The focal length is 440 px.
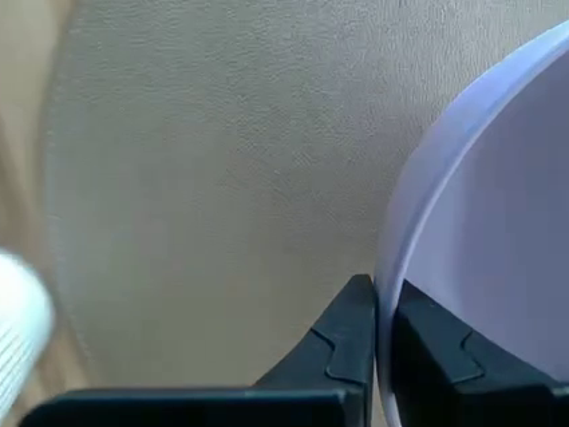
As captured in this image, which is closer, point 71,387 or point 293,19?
point 293,19

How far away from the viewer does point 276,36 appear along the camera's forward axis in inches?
6.46

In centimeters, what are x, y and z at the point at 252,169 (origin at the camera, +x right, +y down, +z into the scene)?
(-1.2, -1.7, 17.6)

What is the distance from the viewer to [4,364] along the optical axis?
0.154 meters

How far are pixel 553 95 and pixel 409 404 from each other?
0.265 feet

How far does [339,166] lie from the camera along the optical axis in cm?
17.8

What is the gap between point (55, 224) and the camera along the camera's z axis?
17.5 cm

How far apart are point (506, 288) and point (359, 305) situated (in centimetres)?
6.3

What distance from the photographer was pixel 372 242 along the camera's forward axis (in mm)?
187

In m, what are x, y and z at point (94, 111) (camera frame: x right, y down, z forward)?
(-0.067, -0.036, 0.166)

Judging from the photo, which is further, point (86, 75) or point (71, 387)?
point (71, 387)

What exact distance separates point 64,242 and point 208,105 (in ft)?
0.249

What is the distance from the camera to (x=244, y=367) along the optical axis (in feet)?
0.648

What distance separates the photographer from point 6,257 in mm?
176

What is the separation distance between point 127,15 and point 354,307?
13.3 centimetres

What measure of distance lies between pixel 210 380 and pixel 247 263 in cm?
5.8

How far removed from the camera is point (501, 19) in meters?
0.168

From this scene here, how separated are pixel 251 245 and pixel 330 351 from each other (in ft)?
0.389

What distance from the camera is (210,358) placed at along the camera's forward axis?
0.639ft

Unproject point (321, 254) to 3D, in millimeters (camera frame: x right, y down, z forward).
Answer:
(17, 18, 187)
